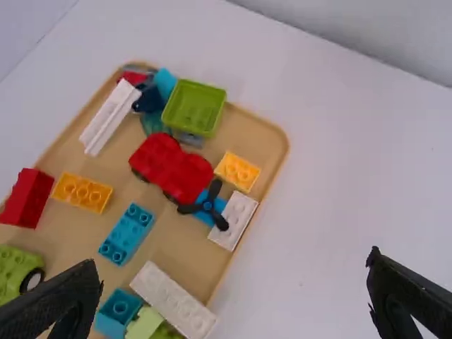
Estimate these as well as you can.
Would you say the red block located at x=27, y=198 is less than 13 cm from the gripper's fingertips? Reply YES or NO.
NO

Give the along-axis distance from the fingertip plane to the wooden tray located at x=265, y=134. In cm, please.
28.1 cm

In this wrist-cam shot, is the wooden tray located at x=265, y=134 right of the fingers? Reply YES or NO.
YES

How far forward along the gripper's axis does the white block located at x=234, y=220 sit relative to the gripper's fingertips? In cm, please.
19.1 cm

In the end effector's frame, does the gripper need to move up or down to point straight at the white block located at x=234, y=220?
down

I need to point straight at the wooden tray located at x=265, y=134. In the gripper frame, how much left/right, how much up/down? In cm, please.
right by 4.3 cm and down by 4.4 cm

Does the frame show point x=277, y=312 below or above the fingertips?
below

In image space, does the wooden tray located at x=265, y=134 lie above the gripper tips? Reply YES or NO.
YES

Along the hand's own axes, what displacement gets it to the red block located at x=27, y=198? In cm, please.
left by 22.8 cm, down by 8.7 cm and forward by 18.9 cm

